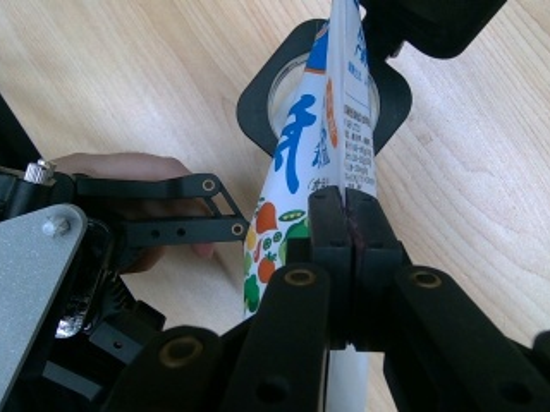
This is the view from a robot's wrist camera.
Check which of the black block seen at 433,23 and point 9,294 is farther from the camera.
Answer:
the black block seen at 433,23
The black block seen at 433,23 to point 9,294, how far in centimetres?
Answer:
18.3 cm
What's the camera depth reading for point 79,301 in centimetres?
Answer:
14.5 cm
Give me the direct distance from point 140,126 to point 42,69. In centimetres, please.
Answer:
8.9 cm
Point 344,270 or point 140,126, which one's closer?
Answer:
point 344,270
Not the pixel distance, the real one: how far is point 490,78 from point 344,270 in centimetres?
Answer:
24.6 cm
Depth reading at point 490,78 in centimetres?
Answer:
25.3 cm
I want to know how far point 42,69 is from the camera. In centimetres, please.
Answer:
29.9 cm
